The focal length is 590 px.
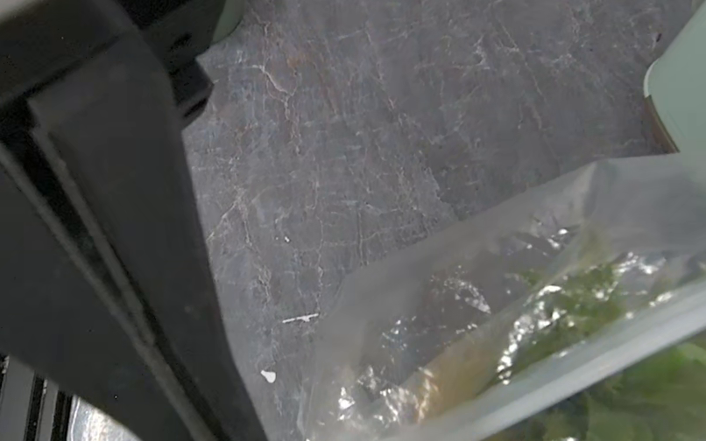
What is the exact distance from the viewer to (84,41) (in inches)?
3.11

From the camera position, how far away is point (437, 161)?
48.1 cm

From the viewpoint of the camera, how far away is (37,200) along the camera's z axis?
75 mm

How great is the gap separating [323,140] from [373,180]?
0.053 meters

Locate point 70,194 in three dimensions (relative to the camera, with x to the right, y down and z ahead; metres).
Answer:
(-0.040, -0.003, 0.079)

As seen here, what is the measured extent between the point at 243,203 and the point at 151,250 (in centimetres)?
37.3

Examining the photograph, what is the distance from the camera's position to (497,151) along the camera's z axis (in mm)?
488

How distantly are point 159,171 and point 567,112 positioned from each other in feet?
1.557

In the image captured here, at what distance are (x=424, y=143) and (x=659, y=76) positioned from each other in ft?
0.595

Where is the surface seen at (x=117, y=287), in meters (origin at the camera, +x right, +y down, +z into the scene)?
(-0.036, 0.009, 0.084)

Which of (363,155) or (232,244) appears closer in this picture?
(232,244)

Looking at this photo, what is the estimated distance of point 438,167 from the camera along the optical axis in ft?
1.570

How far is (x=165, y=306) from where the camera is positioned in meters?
0.087

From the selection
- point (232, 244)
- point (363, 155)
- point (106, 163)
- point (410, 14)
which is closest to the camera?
point (106, 163)

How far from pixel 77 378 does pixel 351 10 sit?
505 mm

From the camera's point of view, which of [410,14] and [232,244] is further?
[410,14]

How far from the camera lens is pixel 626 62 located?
53.5 cm

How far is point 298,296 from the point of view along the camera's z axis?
1.394 ft

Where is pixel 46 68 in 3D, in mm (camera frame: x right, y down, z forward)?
(-42, -19, 76)

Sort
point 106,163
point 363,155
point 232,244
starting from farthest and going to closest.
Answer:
point 363,155, point 232,244, point 106,163

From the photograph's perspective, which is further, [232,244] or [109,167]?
[232,244]

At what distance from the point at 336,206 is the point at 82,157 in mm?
380

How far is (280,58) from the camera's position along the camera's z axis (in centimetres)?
51.6
